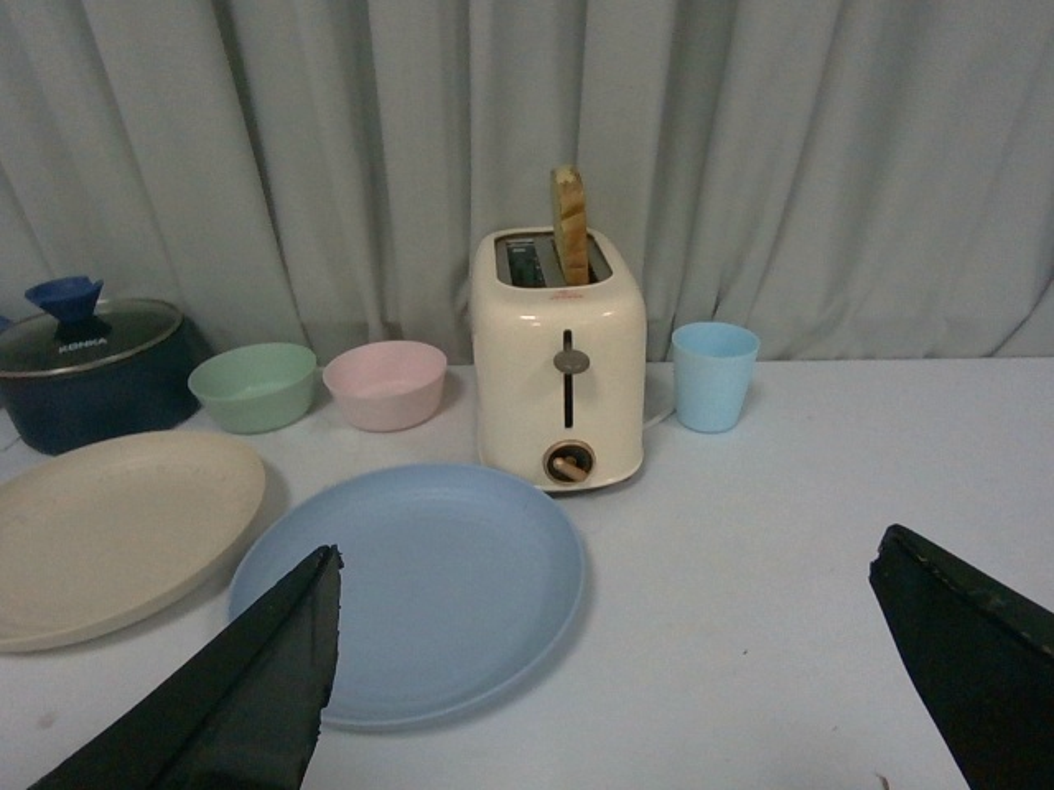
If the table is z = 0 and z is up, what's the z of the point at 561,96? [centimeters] ~27.5 cm
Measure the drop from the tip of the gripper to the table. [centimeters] ~26.3 cm
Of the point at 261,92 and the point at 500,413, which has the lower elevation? the point at 500,413
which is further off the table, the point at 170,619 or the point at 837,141 the point at 837,141
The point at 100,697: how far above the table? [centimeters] ~0.0 cm
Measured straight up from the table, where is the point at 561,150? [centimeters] ~23.0 cm
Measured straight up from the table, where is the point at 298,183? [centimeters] ~20.7 cm
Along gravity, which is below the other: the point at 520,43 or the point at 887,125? the point at 887,125
